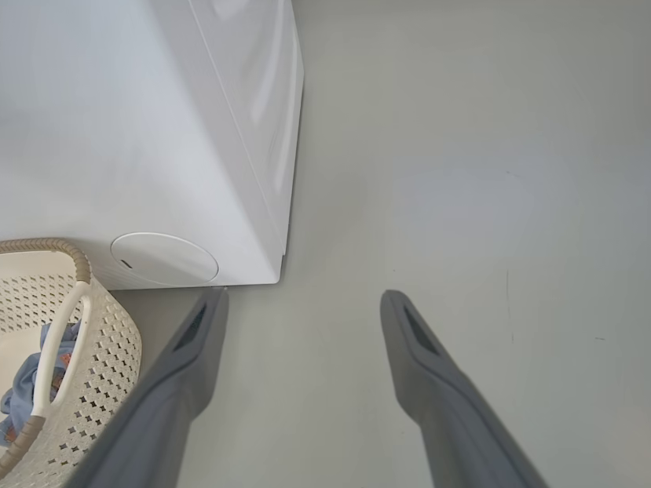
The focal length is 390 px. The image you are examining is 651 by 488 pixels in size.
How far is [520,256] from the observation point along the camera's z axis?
428mm

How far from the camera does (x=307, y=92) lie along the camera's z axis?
64.5 cm

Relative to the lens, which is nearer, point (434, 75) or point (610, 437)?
point (610, 437)

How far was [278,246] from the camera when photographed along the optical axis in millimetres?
425

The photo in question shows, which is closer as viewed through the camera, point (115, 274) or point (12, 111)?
point (12, 111)

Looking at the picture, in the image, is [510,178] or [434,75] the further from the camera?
[434,75]

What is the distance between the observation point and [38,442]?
0.25 meters

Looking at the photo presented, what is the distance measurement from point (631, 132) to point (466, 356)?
1.220 feet

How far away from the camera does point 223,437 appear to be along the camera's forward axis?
0.36 m

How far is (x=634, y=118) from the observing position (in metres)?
0.52

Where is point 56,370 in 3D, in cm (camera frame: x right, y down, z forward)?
(-21.9, 10.4, 29.6)

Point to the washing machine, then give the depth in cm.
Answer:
(103,112), 22.6 cm

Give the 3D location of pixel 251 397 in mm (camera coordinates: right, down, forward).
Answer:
(-73, 151, 378)

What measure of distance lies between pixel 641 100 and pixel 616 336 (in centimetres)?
35.5

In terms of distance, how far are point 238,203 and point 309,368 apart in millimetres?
183

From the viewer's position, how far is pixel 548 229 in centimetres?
44.1

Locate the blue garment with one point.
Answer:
(26, 386)

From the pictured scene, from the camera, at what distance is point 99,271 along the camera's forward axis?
1.334ft

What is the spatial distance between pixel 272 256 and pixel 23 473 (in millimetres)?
260
